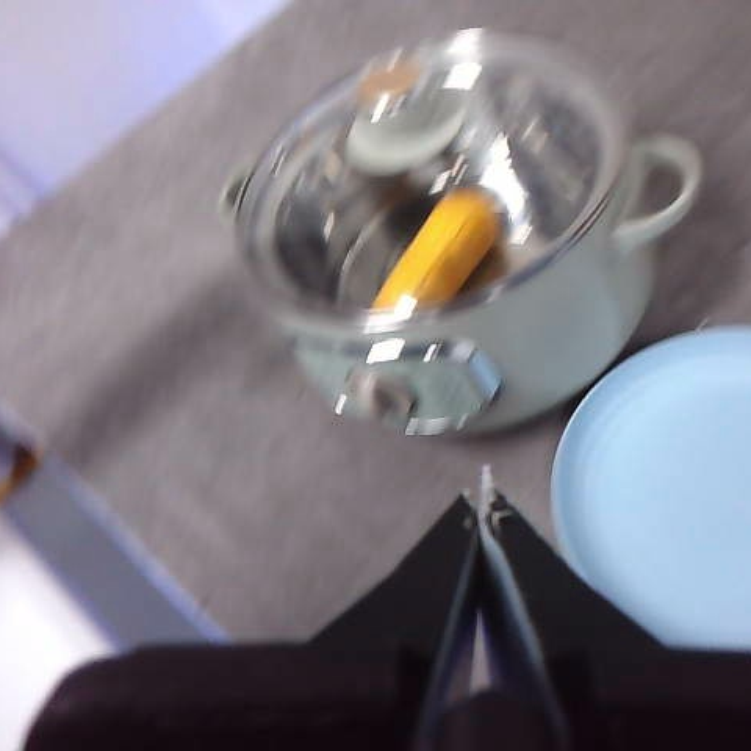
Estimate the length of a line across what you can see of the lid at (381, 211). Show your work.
Physical size ≈ 22.4 cm
Edges: (266, 287), (589, 77)
Apparent size = √((589 - 266)² + (287 - 77)²) = 385 px
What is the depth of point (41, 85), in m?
1.206
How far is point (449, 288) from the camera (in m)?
0.445
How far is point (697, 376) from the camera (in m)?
0.429
